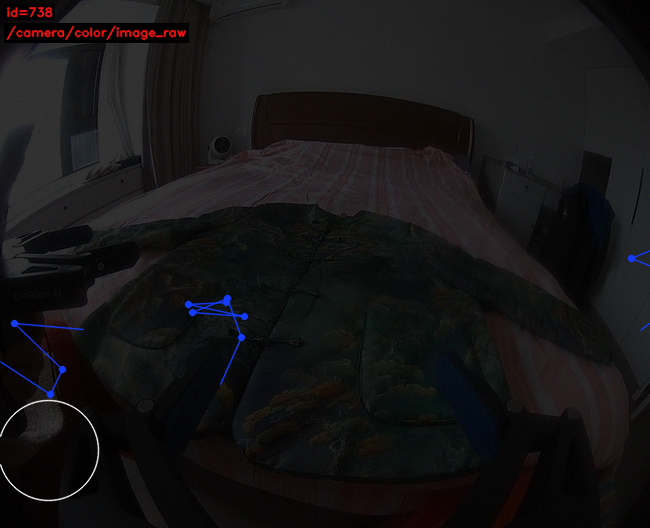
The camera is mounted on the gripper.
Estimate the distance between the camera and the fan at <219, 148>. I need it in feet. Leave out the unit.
6.4
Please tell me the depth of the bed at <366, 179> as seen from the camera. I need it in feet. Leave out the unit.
4.0
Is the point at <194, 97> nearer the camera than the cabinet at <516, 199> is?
no
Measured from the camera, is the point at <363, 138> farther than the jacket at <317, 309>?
yes
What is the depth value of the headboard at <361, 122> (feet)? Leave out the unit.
5.6
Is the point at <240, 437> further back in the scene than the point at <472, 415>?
yes
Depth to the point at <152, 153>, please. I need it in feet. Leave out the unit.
5.2
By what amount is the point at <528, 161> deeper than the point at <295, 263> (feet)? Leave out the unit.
3.7
